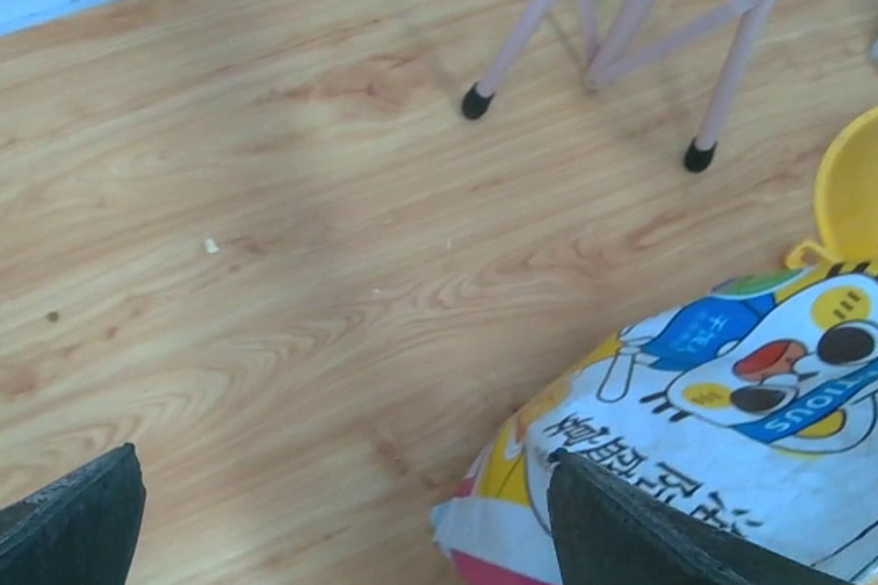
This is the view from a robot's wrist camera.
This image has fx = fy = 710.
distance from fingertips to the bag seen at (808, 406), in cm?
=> 22.6 cm
